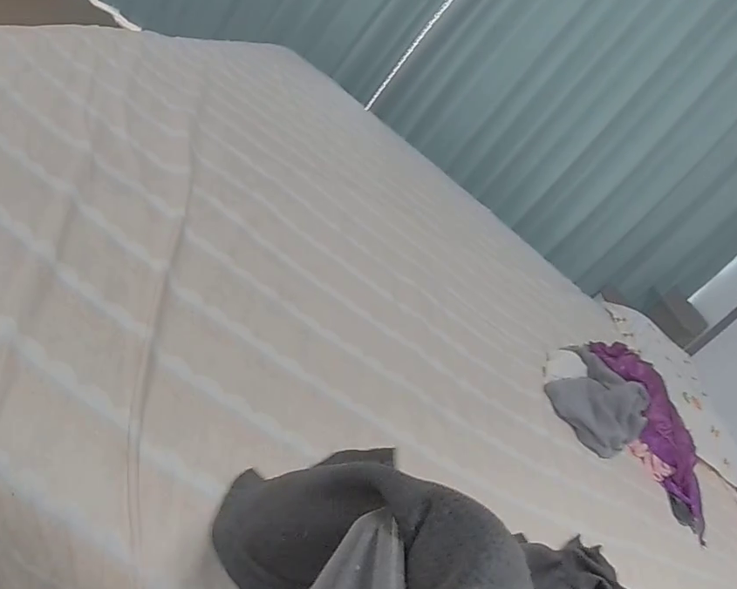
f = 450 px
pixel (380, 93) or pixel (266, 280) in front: Pixel (266, 280)
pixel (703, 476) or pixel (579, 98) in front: Pixel (703, 476)
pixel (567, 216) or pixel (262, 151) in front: Pixel (262, 151)
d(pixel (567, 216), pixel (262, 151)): 1.5m
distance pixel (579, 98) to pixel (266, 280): 1.6m
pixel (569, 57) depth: 1.5m
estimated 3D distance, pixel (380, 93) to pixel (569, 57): 0.7m
